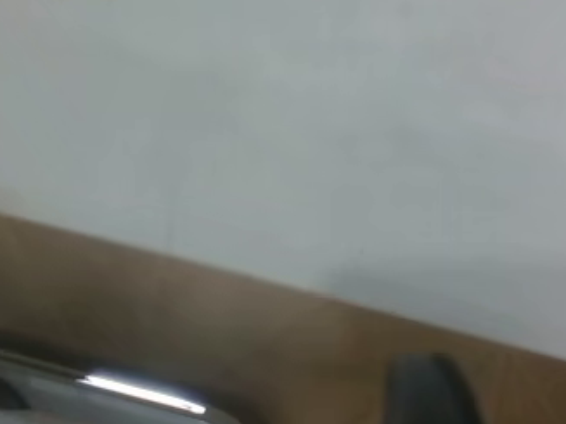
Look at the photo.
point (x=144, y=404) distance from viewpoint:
916mm.
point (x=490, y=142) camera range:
391mm.
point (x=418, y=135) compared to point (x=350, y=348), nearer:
Point (x=418, y=135).
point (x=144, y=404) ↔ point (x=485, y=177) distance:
587mm.
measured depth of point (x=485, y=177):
391mm.
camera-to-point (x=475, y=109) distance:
392mm.
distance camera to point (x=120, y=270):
1256mm.
